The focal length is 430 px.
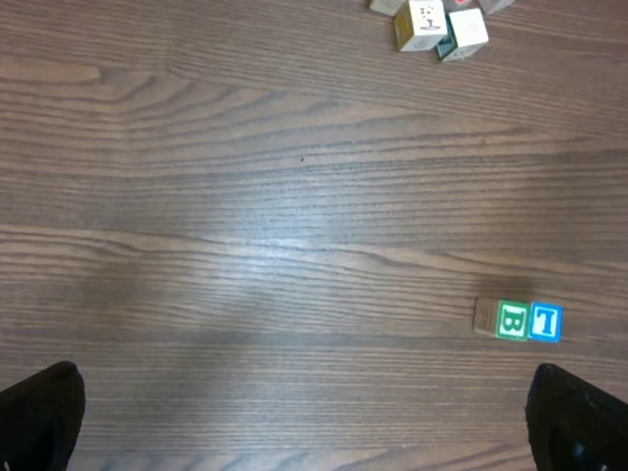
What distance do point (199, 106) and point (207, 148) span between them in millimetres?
34

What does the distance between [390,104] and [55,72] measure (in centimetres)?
26.3

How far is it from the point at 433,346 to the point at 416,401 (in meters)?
0.05

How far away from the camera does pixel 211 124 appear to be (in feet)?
1.08

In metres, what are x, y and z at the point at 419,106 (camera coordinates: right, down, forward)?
(0.092, -0.113, 0.374)

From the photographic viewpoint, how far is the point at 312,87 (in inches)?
13.82

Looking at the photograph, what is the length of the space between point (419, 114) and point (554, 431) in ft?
1.08

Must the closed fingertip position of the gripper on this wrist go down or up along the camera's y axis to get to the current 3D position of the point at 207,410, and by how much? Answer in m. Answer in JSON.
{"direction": "down", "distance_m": 0.096}

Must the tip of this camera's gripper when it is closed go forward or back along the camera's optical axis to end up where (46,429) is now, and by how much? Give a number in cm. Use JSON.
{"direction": "back", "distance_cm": 2.1}

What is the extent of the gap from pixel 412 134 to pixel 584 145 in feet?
0.59

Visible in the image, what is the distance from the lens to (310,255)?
340mm

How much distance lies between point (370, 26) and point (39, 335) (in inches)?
14.04

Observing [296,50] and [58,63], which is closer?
[58,63]

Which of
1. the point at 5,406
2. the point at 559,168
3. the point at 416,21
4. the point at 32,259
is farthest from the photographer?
the point at 559,168

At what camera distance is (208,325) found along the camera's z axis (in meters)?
0.32

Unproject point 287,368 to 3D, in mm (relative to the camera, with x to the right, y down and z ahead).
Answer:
(-21, 103, 330)

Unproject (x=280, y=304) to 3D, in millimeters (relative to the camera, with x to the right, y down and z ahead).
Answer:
(-26, 54, 332)

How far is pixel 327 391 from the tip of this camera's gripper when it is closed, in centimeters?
25.8

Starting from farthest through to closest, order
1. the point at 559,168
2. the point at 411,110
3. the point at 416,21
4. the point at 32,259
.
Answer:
the point at 559,168, the point at 411,110, the point at 416,21, the point at 32,259

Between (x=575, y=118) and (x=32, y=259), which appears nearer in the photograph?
(x=32, y=259)

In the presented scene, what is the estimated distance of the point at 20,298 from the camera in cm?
28.6

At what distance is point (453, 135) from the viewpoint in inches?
14.98

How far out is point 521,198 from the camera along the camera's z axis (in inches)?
15.46

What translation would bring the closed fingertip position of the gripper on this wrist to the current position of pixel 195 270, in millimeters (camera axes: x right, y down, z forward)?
(-85, -8, 222)

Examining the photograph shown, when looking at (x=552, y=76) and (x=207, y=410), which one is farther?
(x=552, y=76)

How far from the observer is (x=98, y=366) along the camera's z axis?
296 millimetres

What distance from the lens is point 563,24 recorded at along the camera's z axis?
420 millimetres
